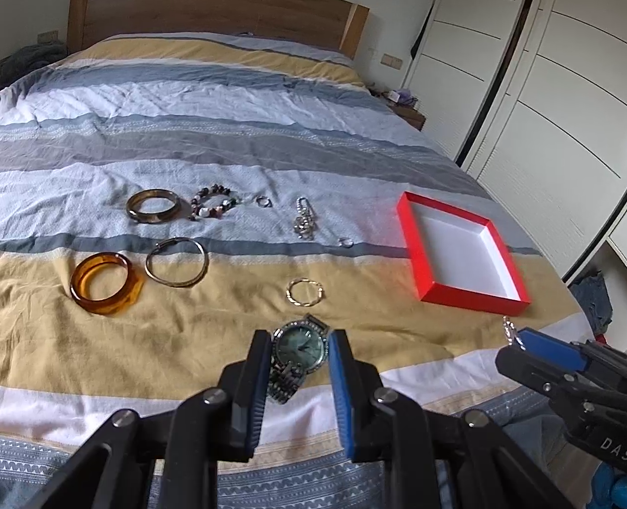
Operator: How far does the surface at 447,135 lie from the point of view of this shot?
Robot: 166.4 centimetres
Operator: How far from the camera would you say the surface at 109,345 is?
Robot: 21.8 centimetres
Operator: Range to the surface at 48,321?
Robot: 20.2 centimetres
